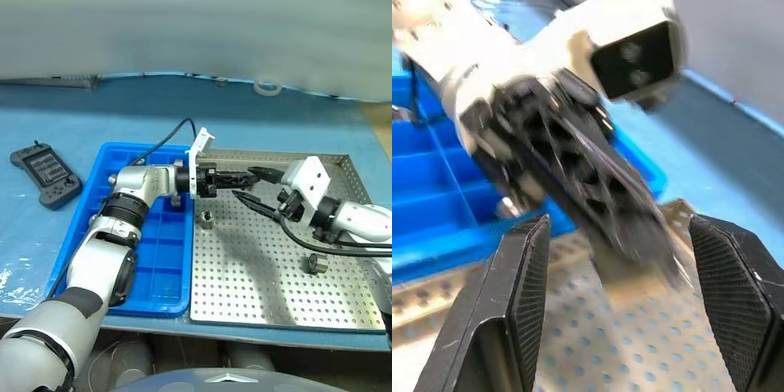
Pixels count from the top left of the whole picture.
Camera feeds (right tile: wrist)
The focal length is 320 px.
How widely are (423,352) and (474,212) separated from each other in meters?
0.105

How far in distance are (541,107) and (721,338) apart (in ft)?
0.299

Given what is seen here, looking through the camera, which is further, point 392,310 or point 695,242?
point 392,310

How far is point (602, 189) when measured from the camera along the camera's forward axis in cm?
9.9

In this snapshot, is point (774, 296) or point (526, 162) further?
point (526, 162)

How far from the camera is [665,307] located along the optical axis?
0.274m

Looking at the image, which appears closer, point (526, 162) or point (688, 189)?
point (526, 162)

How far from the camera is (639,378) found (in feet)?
0.744

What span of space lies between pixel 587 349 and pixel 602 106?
177 millimetres

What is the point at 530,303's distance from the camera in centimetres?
7.2

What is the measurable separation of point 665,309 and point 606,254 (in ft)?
0.655

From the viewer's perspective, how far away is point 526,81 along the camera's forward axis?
0.126 m

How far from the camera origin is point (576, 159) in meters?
0.106

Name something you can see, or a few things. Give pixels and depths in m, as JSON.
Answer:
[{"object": "roller", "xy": [392, 114], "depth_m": 0.313}]

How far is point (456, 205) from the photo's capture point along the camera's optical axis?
0.838ft

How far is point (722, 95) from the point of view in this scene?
692 millimetres

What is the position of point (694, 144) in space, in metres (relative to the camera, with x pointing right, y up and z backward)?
(0.166, 0.080, -0.506)

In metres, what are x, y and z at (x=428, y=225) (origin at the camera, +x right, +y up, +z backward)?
(-0.126, -0.023, -0.252)
